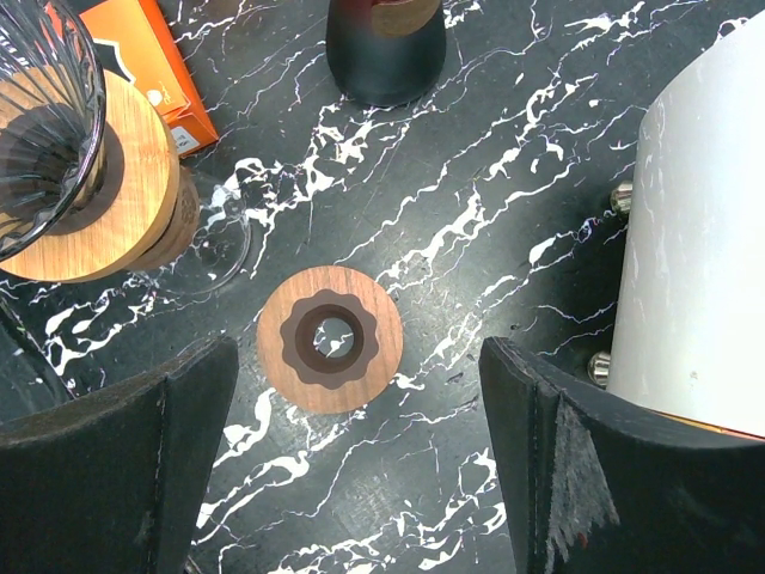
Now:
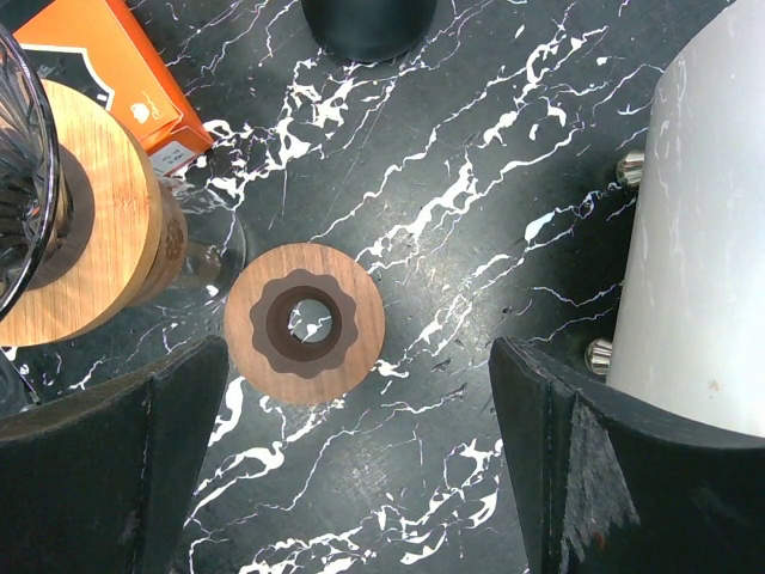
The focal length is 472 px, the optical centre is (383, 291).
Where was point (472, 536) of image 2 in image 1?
[487, 542]
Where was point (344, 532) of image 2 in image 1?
[365, 538]
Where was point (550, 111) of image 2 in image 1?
[549, 148]
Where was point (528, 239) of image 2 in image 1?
[532, 262]
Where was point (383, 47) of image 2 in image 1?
[398, 93]
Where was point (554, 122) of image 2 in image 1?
[552, 157]
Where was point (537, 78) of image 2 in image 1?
[536, 118]
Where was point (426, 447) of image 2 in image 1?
[441, 456]
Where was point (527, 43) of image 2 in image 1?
[526, 89]
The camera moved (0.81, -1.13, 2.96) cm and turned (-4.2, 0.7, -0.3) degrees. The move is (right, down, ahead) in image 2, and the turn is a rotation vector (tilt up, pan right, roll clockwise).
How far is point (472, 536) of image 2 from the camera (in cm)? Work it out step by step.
Same point in image 1: (487, 542)
Lens distortion: small
Without the rotation = (487, 542) rotated by (4.2, -0.7, 0.3) degrees = (476, 499)
Disparity in y = 499 - 536 = -37 px
Pixels from centre = 499 - 291 = 208 px
Depth = (focal length * move down - pixels from centre * move ahead) / disparity = (472 * (-1.13) - 208 * 2.96) / (-37) = (-533.36 - 615.68) / (-37) = -1149.04 / (-37) = 31.1 cm
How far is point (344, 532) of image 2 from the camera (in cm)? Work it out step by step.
Same point in image 1: (365, 538)
Lens distortion: small
Without the rotation = (365, 538) rotated by (4.2, -0.7, 0.3) degrees = (359, 495)
Disparity in y = 495 - 532 = -37 px
Pixels from centre = 495 - 291 = 204 px
Depth = (focal length * move down - pixels from centre * move ahead) / disparity = (472 * (-1.13) - 204 * 2.96) / (-37) = (-533.36 - 603.84) / (-37) = -1137.2 / (-37) = 30.7 cm
